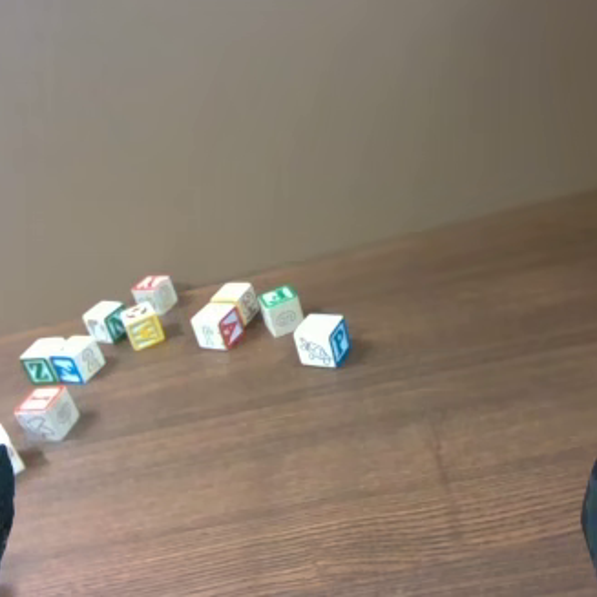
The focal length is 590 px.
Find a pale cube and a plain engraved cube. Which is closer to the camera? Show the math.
Pale cube: at (152, 293), depth ≈ 59.8 cm
Plain engraved cube: at (324, 333), depth ≈ 44.6 cm
Compare the depths: 44.6 < 59.8
Closer: plain engraved cube
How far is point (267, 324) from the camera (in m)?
0.521
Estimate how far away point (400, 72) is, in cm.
56.7
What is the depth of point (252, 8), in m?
0.536
